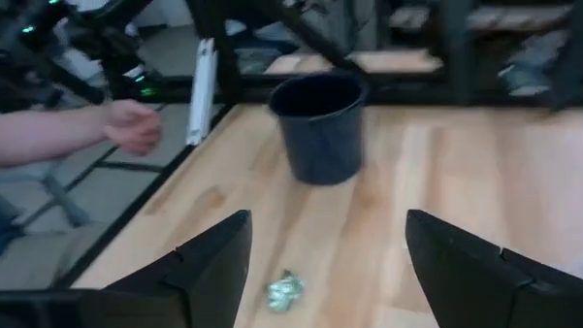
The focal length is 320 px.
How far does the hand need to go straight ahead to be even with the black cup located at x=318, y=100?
Around 25.9 centimetres to go.
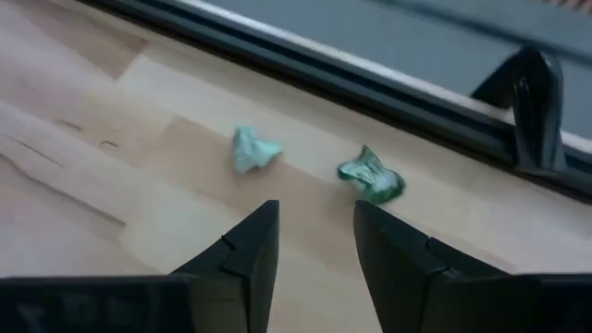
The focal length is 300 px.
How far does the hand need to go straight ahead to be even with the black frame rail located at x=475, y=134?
Around 7.9 centimetres to go.
